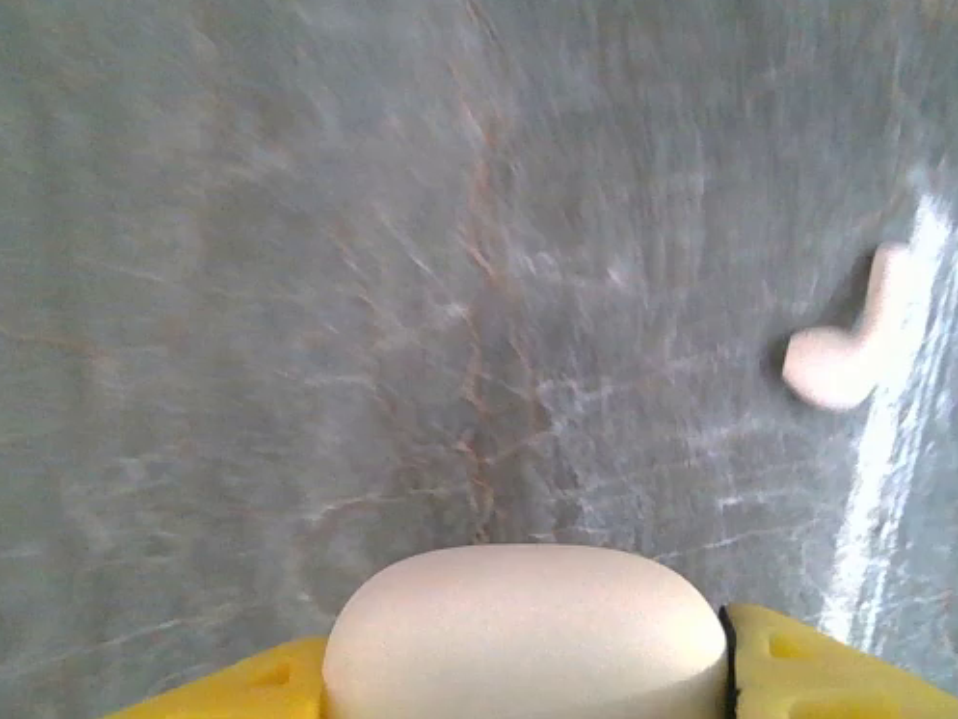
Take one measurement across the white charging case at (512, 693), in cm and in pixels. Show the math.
True span: about 4.0 cm
Opposite edges: (326, 693), (723, 693)
Span in pixels = 723 - 326 = 397 px
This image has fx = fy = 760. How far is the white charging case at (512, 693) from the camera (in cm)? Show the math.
Distance = focal length * true span / span in pixels = 760 * 4.0 / 397 = 7.7 cm
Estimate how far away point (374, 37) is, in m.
0.146
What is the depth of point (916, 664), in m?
0.145
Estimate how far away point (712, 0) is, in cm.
14.3
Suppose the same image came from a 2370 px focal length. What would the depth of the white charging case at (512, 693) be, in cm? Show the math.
Distance = focal length * true span / span in pixels = 2370 * 4.0 / 397 = 23.9 cm
